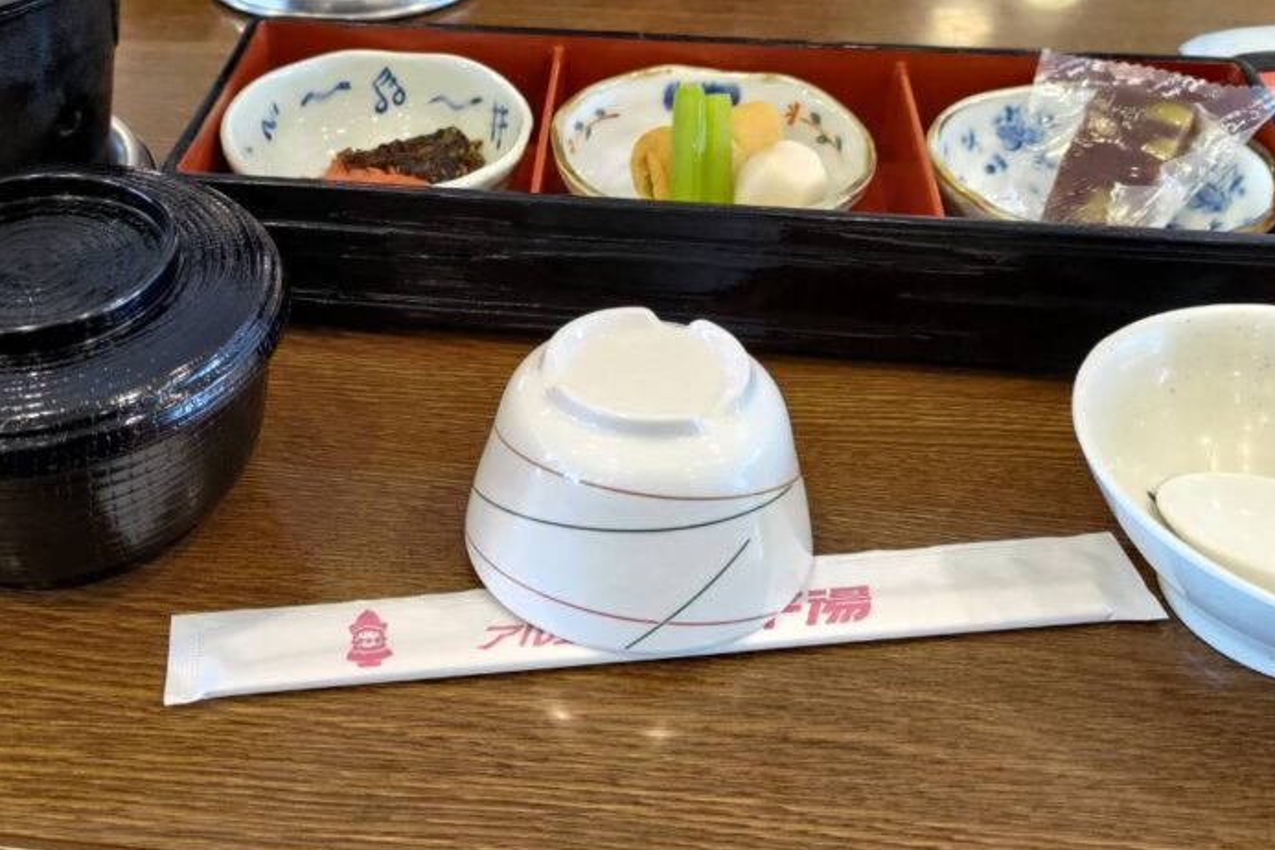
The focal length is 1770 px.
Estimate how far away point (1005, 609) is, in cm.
39.2
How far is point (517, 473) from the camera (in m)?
0.385
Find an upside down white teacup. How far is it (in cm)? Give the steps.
Location: (639, 490)
Edge pixels: (552, 339), (729, 641)
Apparent size = √((729 − 552)² + (641 − 339)²) = 350 px
True size ≈ 7.5 cm
Distance = focal length × true size ÷ apparent size = 1770 × 7.5 ÷ 350 = 37.9 cm
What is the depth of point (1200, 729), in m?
0.371
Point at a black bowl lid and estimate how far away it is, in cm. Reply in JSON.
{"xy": [28, 322], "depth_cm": 37.8}
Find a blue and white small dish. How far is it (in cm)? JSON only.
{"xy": [1025, 168], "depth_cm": 50.5}
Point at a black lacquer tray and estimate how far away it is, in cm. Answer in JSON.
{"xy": [740, 247], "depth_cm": 44.8}
